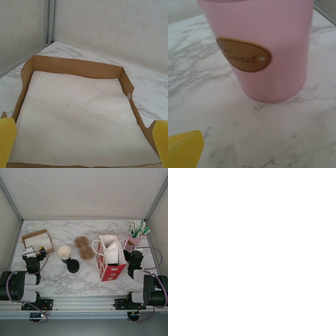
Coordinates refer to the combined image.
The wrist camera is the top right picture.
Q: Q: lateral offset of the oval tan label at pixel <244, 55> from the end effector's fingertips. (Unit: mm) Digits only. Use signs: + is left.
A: 24
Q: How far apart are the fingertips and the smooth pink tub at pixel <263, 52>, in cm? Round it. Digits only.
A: 7
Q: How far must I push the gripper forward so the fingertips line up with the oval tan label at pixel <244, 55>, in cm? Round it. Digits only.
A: 5
